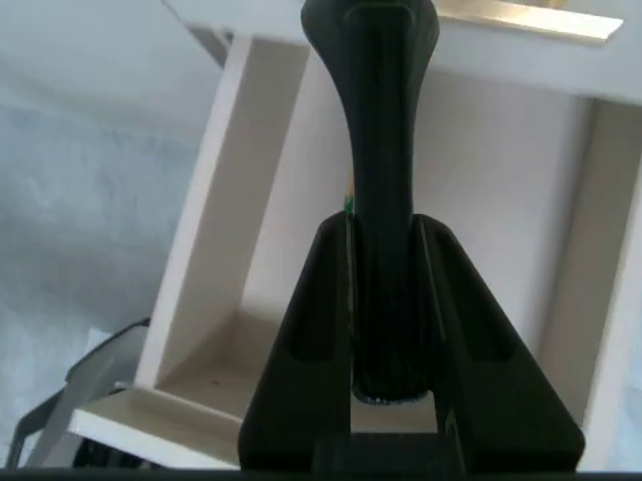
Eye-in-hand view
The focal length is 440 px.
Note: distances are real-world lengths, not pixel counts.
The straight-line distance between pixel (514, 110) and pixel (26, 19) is 52 cm.
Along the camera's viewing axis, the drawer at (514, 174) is 47 cm out.
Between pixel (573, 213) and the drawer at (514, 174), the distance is 7 cm.
